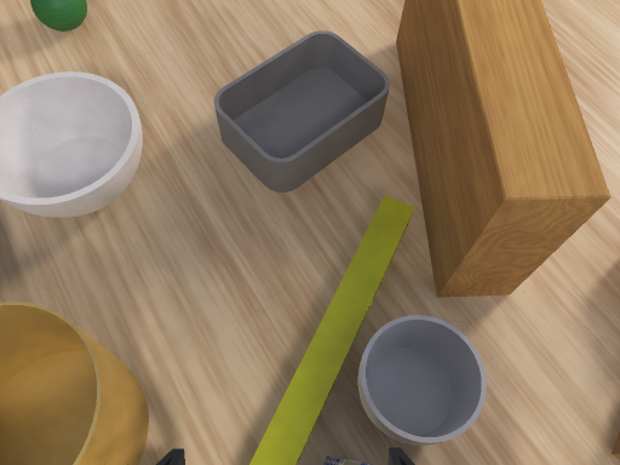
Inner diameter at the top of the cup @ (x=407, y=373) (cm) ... 5.7 cm
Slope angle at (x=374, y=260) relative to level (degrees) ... 0°
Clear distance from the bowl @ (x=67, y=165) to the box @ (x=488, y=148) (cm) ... 17.9 cm
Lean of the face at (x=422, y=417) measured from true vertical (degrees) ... 90°
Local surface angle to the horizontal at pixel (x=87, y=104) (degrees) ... 68°
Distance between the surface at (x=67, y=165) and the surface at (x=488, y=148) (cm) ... 27.2 cm
